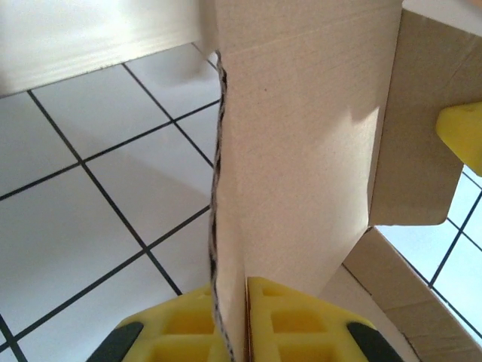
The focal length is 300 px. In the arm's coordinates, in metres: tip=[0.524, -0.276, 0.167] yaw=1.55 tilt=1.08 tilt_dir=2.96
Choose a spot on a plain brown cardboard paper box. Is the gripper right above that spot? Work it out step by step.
Plain brown cardboard paper box: at (310, 67)
Going straight down, the gripper lands at: (181, 343)
Offset right in the picture ≈ 0.012 m
Offset up in the picture ≈ 0.065 m
Picture right, in the arm's axes = (cos(yaw), sin(yaw)) = (cos(1.55), sin(1.55)) = (0.021, 1.000)
Picture up, in the arm's axes = (-sin(yaw), cos(yaw)) = (-1.000, 0.021)
Move = offset right × picture right + offset up × picture up = 0.012 × (0.021, 1.000) + 0.065 × (-1.000, 0.021) = (-0.065, 0.013) m
New position = tip + move = (0.524, -0.276) + (-0.065, 0.013) = (0.459, -0.263) m
Distance to move = √((-0.065)² + 0.013²) = 0.066 m
Lined up (within 0.02 m)? 0.066 ≥ 0.02, so no
